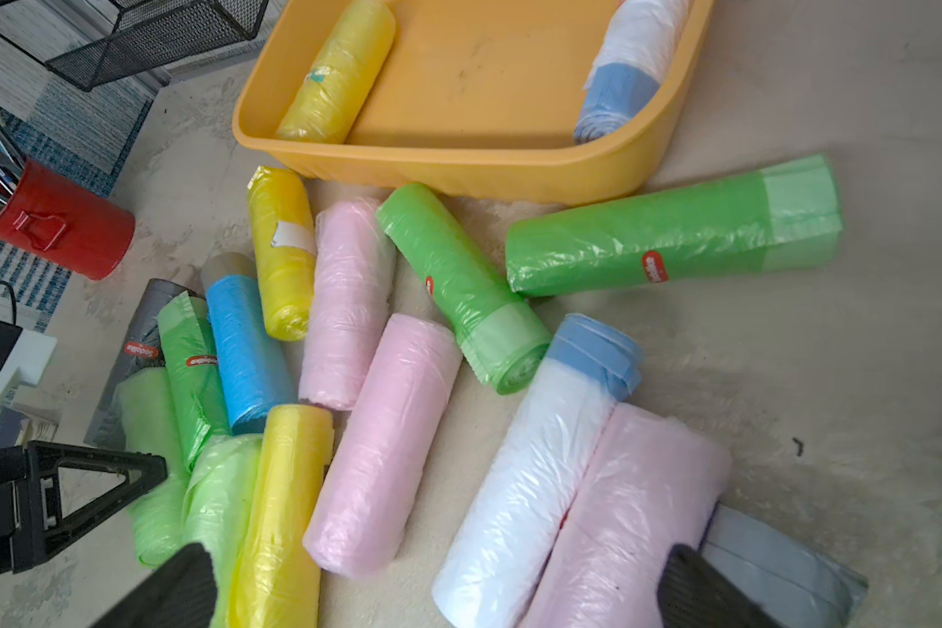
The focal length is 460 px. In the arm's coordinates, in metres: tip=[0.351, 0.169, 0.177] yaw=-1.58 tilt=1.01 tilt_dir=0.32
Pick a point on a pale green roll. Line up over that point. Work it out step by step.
Pale green roll: at (142, 395)
Where the gripper would land: (568, 574)
Error right in the picture ~ -0.321 m
Error up in the picture ~ 0.114 m
Picture right, in the arm's axes = (cos(yaw), sin(yaw)) = (cos(-1.58), sin(-1.58)) = (-0.009, -1.000)
Picture up, in the arm's axes = (-sin(yaw), cos(yaw)) = (1.000, -0.009)
Move = error right * picture right + error up * picture up = -0.321 * (-0.009, -1.000) + 0.114 * (1.000, -0.009) = (0.117, 0.320) m
Target = tip + move = (0.351, 0.169) + (0.117, 0.320) = (0.468, 0.489) m
Distance to move = sqrt(0.117**2 + 0.320**2) = 0.341 m
Lined up already (within 0.02 m)? 0.341 >= 0.02, so no
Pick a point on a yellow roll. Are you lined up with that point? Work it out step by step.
Yellow roll: at (278, 576)
Where the gripper would land: (568, 574)
Error right in the picture ~ -0.166 m
Error up in the picture ~ -0.003 m
Picture right, in the arm's axes = (cos(yaw), sin(yaw)) = (cos(-1.58), sin(-1.58)) = (-0.009, -1.000)
Picture up, in the arm's axes = (-sin(yaw), cos(yaw)) = (1.000, -0.009)
Move = error right * picture right + error up * picture up = -0.166 * (-0.009, -1.000) + (-0.003) * (1.000, -0.009) = (-0.002, 0.166) m
Target = tip + move = (0.351, 0.169) + (-0.002, 0.166) = (0.349, 0.335) m
Distance to move = sqrt((-0.002)**2 + 0.166**2) = 0.166 m
Lined up (within 0.02 m)? 0.166 >= 0.02, so no
